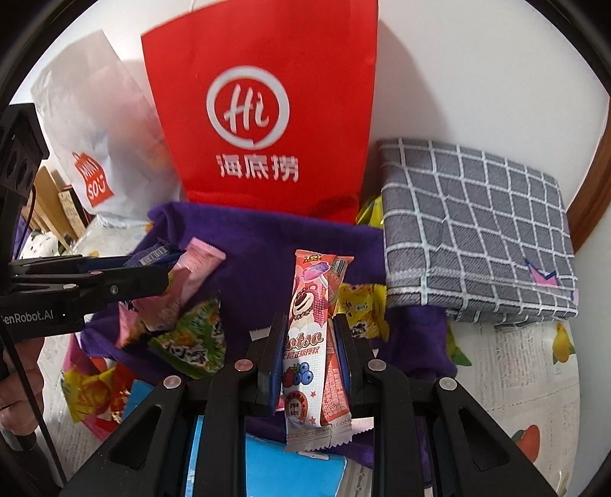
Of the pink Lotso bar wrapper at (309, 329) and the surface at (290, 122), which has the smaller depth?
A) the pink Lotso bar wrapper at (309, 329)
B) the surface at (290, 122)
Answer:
A) the pink Lotso bar wrapper at (309, 329)
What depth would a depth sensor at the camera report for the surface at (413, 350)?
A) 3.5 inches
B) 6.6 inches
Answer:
B) 6.6 inches
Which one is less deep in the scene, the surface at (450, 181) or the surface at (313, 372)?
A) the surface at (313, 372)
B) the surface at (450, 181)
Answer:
A) the surface at (313, 372)
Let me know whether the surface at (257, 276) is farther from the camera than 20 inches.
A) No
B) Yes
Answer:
A) No
